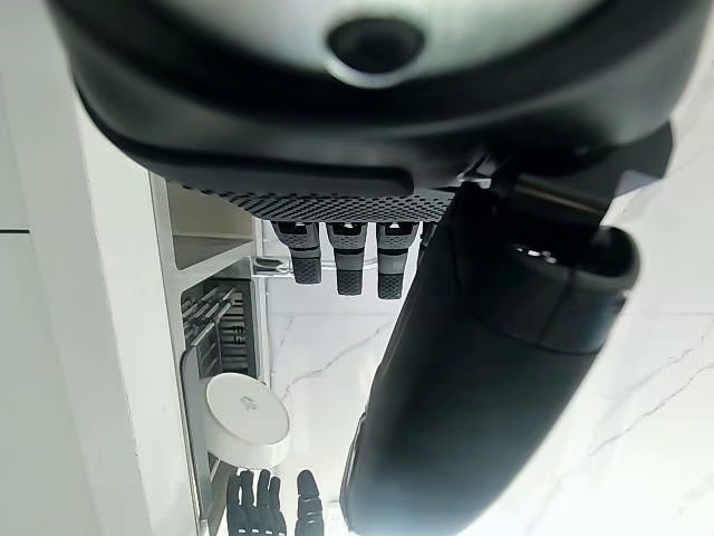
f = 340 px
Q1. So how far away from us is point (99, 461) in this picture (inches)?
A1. 10.9 inches

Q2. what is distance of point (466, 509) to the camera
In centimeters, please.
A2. 7.6 centimeters

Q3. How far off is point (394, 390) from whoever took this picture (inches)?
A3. 2.7 inches

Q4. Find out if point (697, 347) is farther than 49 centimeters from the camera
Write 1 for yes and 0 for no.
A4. 1

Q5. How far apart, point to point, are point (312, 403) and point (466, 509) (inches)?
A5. 33.4 inches

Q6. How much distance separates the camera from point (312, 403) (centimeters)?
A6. 86.5 centimeters

